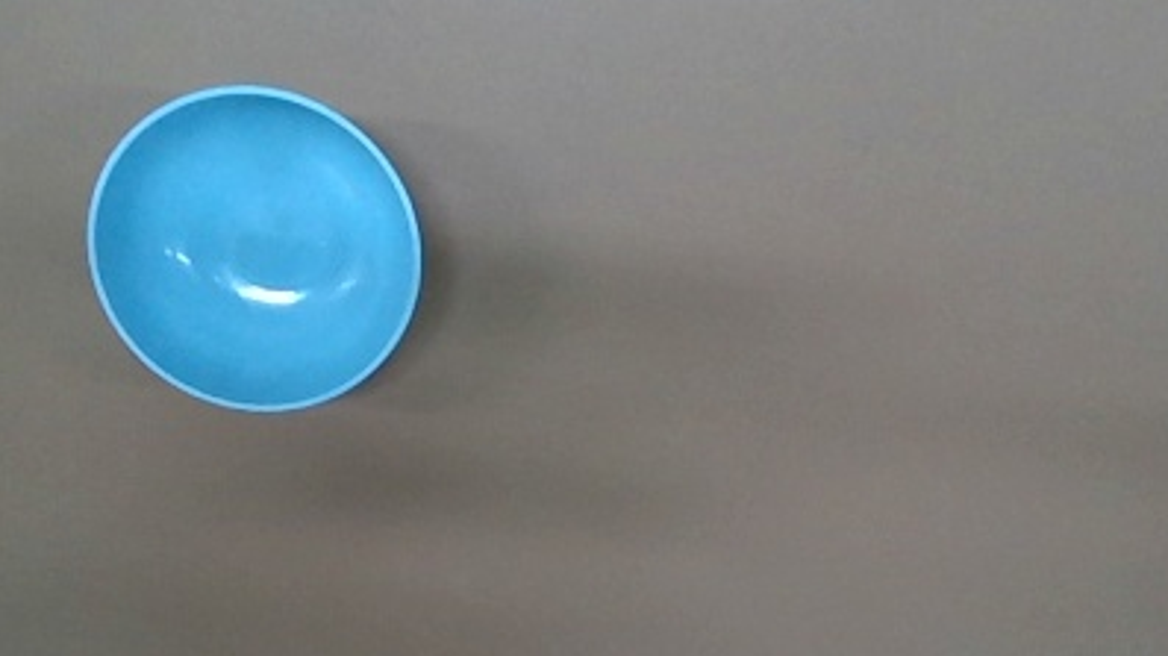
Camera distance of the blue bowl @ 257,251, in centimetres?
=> 49.8 centimetres
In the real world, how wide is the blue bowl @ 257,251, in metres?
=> 0.133 metres
